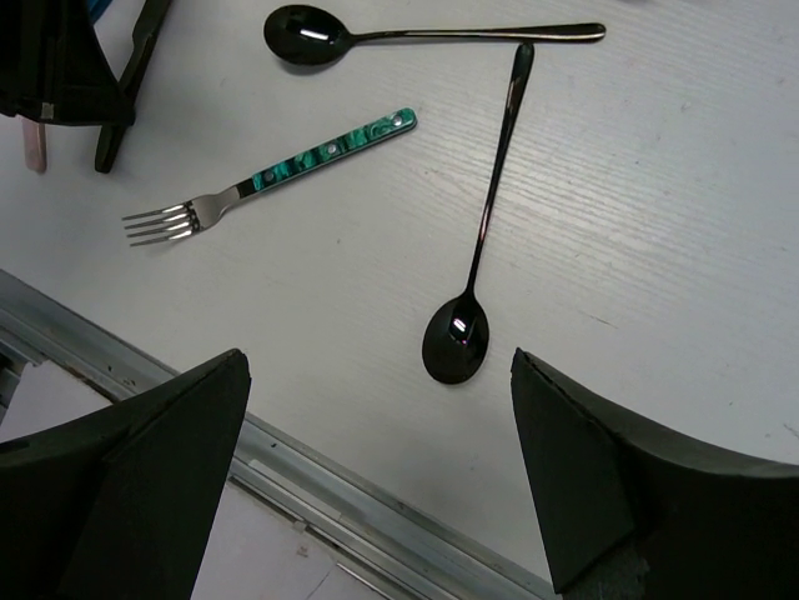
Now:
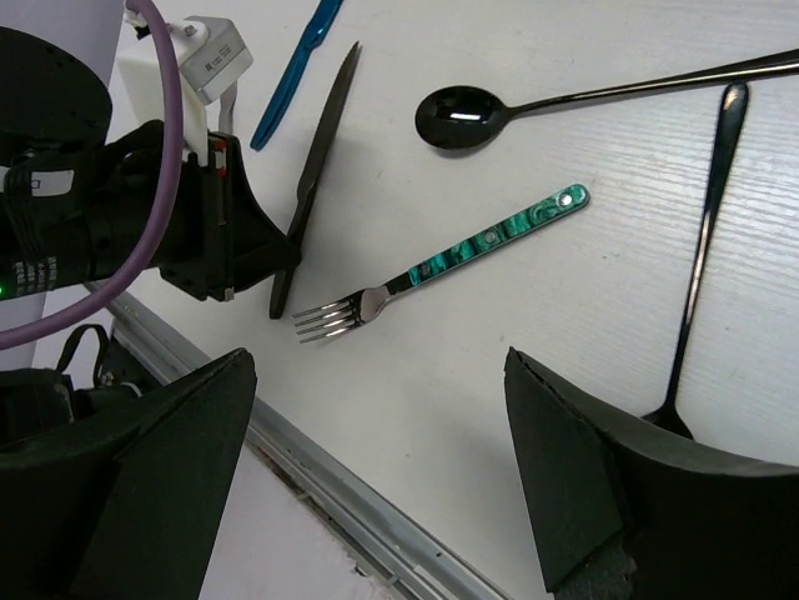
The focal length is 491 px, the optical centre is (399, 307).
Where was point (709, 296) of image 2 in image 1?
[499, 206]
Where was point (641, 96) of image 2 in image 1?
[459, 42]
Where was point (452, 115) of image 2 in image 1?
[302, 31]
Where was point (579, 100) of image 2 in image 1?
[412, 37]
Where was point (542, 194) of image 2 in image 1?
[378, 115]
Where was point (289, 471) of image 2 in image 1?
[112, 385]
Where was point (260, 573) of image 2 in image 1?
hidden
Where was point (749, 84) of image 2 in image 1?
[534, 45]
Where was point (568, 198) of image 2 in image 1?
[400, 119]
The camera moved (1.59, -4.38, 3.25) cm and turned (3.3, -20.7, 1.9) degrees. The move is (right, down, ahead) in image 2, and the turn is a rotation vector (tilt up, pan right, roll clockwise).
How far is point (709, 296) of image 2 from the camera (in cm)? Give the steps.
In image 1: (499, 206)
Lens distortion: small
Corrected for the turn = (499, 206) rotated by (-3.3, 20.7, -1.9) degrees = (702, 215)
Disparity in y = 215 - 296 = -81 px
Pixels from centre = 215 - 307 = -92 px
Depth = (focal length × move down - pixels from centre × move ahead) / disparity = (491 × (-4.38) - (-92) × 3.25) / (-81) = (-2150.58 - (-299)) / (-81) = -1851.58 / (-81) = 22.9 cm
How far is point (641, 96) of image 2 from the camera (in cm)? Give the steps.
In image 1: (459, 42)
Lens distortion: small
Corrected for the turn = (459, 42) rotated by (-3.3, 20.7, -1.9) degrees = (641, 45)
Disparity in y = 45 - 96 = -51 px
Pixels from centre = 45 - 307 = -262 px
Depth = (focal length × move down - pixels from centre × move ahead) / disparity = (491 × (-4.38) - (-262) × 3.25) / (-51) = (-2150.58 - (-851.5)) / (-51) = -1299.08 / (-51) = 25.5 cm
